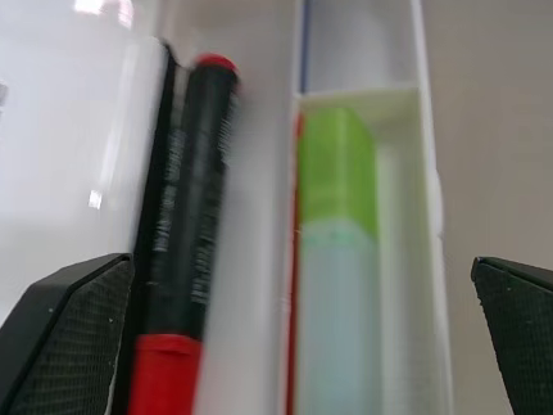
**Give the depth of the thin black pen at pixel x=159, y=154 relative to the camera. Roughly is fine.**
Roughly 16 cm

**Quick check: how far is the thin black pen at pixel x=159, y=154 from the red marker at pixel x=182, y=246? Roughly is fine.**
Roughly 3 cm

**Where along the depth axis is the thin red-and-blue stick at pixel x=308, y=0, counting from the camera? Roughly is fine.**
Roughly 18 cm

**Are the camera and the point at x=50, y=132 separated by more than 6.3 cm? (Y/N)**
Y

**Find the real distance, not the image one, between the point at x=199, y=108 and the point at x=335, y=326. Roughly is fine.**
Roughly 8 cm

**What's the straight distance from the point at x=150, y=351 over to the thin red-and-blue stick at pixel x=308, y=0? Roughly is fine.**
Roughly 13 cm

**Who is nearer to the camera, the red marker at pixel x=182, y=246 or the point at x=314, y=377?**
The point at x=314, y=377

